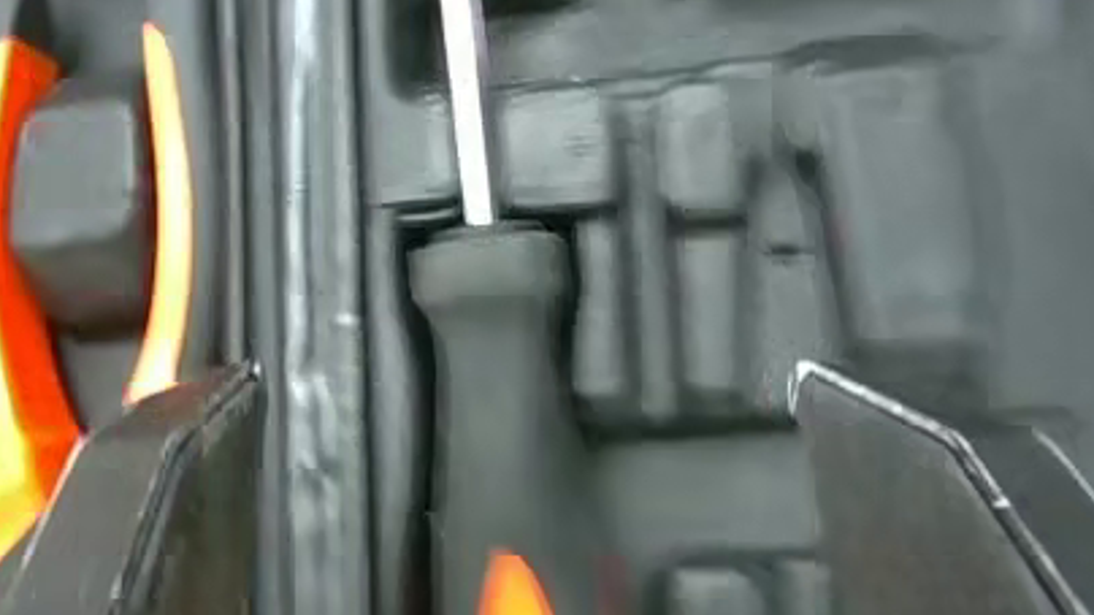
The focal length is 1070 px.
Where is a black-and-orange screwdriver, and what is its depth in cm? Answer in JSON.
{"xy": [510, 608], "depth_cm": 12.5}
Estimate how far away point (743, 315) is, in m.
0.132
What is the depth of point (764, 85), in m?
0.134
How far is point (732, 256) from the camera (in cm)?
13.3
